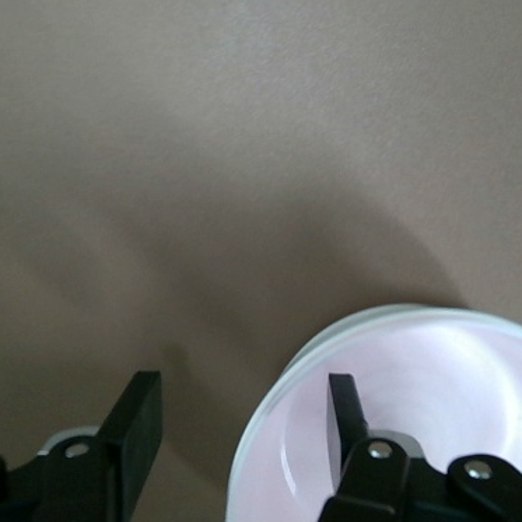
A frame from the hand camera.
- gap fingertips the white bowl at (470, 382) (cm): 8.6
